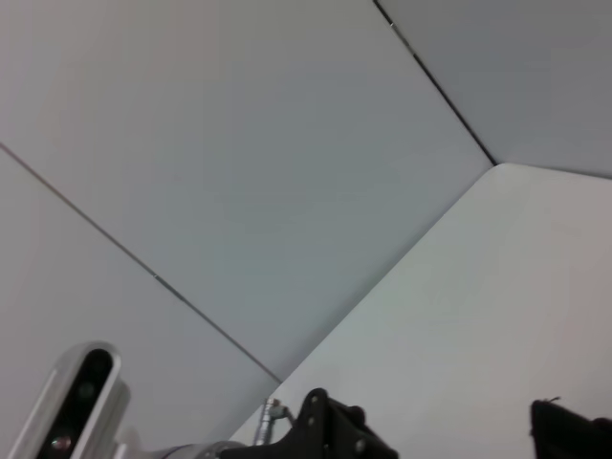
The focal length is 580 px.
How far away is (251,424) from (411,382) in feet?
0.77

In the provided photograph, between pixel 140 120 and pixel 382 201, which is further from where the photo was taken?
pixel 382 201

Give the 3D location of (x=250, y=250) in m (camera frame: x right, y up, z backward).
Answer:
(-0.073, -0.023, -0.683)

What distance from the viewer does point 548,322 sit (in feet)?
1.65

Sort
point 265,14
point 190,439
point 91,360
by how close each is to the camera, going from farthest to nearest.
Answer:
point 190,439, point 265,14, point 91,360

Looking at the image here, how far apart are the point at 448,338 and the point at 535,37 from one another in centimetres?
28.7

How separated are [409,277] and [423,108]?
0.20 meters

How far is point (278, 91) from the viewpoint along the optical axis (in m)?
0.64

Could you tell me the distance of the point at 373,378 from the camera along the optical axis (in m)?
0.61

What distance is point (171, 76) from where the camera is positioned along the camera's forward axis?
606 millimetres

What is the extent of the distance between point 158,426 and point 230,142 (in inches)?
13.89

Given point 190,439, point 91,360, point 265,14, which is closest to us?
point 91,360

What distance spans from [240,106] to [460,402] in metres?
0.38

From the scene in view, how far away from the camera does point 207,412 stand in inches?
28.30

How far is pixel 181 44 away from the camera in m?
0.60

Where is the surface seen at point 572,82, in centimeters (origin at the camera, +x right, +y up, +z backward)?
(22.7, 12.9, -50.9)

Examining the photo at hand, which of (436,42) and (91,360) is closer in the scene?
(91,360)

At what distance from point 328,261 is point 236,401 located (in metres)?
0.21

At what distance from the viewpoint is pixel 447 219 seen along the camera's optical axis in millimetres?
730

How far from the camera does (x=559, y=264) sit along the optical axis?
54.3 centimetres

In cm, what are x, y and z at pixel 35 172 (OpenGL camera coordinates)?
(-27.9, 5.9, -59.1)

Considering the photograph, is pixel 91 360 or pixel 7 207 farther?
pixel 7 207

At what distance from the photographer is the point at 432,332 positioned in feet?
1.96
